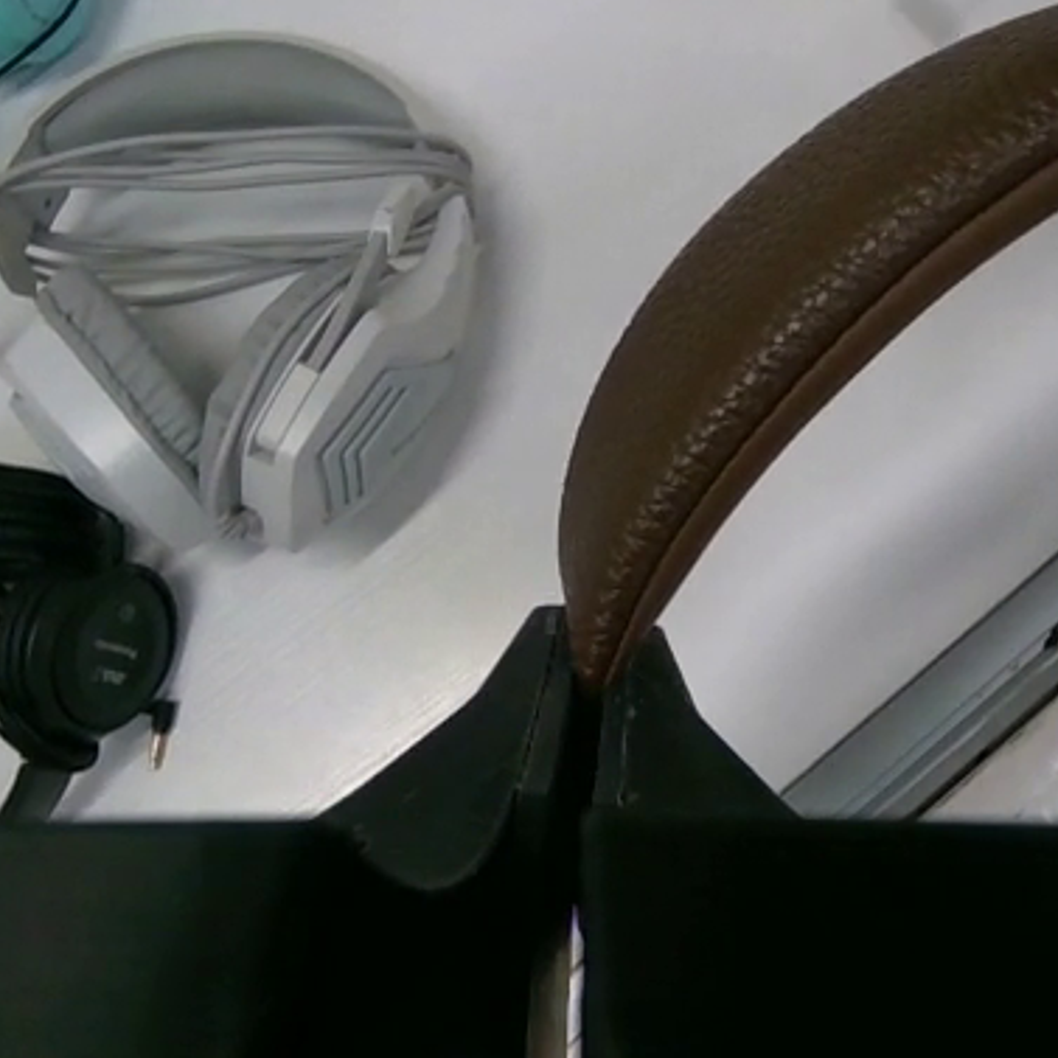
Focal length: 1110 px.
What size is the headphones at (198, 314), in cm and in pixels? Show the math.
True span ≈ 20.1 cm
Endpoints: (71, 476), (384, 80)
Span in pixels = √((384 − 71)² + (476 − 80)²) = 505 px
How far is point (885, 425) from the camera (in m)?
0.465
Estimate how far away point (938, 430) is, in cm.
46.4
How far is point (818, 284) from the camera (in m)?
0.104
